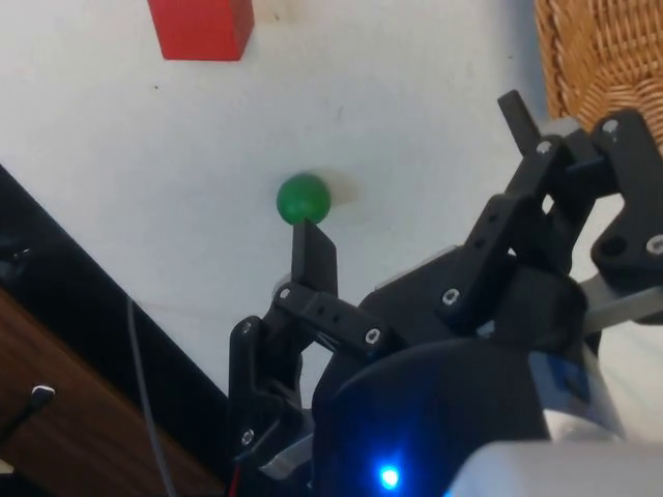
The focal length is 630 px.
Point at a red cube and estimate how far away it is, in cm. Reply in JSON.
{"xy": [200, 28], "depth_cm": 37.9}
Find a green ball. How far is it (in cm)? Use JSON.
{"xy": [304, 197], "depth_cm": 49.6}
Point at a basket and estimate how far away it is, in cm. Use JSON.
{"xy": [600, 52], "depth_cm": 39.6}
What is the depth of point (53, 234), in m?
0.627
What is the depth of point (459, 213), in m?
0.535
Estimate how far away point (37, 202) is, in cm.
58.5
